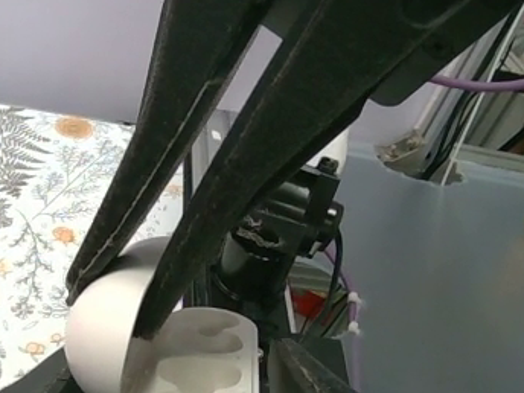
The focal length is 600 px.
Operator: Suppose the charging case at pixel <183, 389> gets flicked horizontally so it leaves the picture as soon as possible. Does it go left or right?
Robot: left
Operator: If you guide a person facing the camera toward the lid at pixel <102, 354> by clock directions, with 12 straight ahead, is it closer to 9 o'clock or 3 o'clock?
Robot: 3 o'clock
